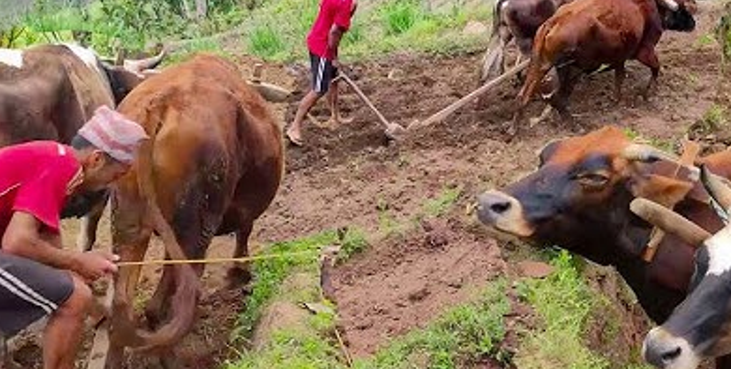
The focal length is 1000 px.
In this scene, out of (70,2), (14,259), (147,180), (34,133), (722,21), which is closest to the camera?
(14,259)

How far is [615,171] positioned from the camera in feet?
16.5

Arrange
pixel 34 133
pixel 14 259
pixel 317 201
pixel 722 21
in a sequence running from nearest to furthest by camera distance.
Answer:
pixel 14 259, pixel 34 133, pixel 317 201, pixel 722 21

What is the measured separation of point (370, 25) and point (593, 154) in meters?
11.2

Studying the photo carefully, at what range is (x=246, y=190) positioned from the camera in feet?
21.7

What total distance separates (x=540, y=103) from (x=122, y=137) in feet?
20.9

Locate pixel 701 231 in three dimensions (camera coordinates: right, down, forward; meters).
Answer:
(1.49, 0.21, 4.38)

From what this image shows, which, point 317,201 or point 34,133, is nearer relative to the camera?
point 34,133

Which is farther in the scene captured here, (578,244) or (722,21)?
(722,21)

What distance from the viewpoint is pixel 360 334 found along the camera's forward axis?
565 centimetres

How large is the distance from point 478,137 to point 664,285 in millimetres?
4820

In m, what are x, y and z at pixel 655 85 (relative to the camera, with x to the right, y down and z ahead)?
(3.05, -1.04, 10.38)

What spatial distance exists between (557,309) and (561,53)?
4.31 m

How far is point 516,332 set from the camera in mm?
5348

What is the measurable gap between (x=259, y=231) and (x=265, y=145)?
1.68 m

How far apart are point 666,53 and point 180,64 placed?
6987 mm

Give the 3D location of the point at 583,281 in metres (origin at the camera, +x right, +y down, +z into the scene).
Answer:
(1.34, 0.60, 6.11)

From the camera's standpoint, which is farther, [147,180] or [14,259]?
[147,180]

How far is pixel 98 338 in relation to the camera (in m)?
5.54

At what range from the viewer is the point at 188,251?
5.85 m

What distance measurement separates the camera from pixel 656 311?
525cm

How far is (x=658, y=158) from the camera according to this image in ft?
16.4

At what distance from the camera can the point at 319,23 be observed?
947 cm
